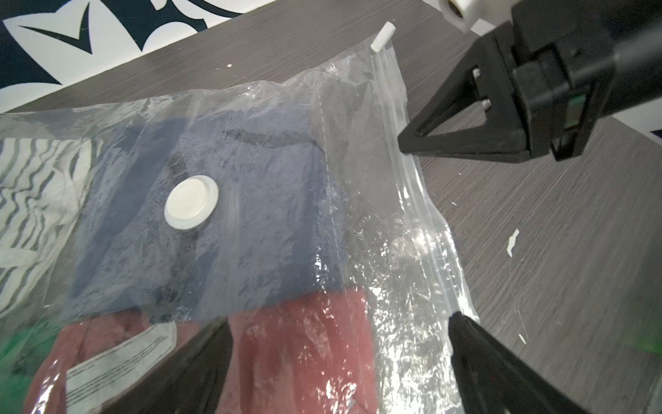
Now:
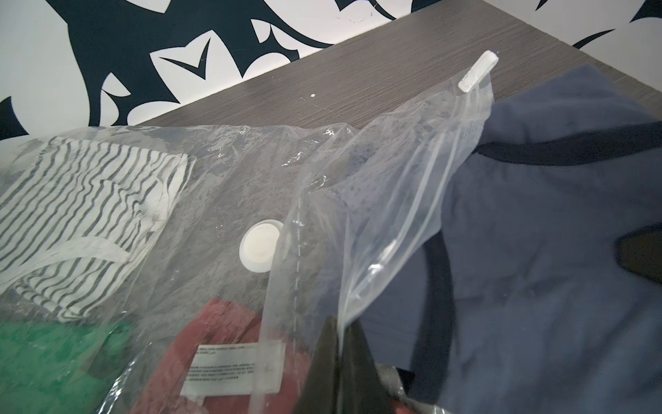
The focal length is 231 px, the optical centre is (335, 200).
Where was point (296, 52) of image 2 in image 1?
[202, 21]
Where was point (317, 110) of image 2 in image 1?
[236, 80]
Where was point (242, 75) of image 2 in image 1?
[141, 47]
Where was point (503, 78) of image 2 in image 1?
[399, 41]
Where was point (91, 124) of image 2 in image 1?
out of view
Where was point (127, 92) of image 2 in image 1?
out of view
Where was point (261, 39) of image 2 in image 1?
[157, 6]
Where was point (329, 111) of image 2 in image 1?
[249, 80]
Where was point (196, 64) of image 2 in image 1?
[75, 35]
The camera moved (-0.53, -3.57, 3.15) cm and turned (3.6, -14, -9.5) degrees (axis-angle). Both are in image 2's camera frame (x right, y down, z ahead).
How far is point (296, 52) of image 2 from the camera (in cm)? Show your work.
Same point in image 1: (202, 21)
Lens distortion: small, but non-square pixels can throw off triangulation
Depth ≈ 46.2 cm
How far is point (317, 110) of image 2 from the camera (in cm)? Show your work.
Same point in image 1: (236, 80)
Lens distortion: small, but non-square pixels can throw off triangulation
Depth ≈ 36.8 cm
